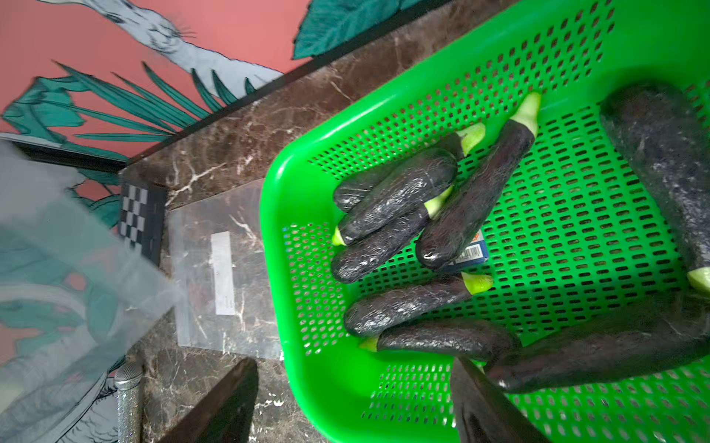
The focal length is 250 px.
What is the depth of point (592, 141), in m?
0.209
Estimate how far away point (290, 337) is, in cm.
24.7
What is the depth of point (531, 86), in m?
0.195
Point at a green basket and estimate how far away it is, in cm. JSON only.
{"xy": [575, 229], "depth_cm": 21.0}
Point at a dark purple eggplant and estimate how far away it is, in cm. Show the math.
Location: (385, 309)
Endpoints: (345, 326), (487, 275)
Size in the image = √((487 − 345)² + (326 − 275)²) = 151 px
True size ≈ 15.4 cm
Depth = focal length × true size / size in the image = 250 × 15.4 / 151 = 25.5 cm
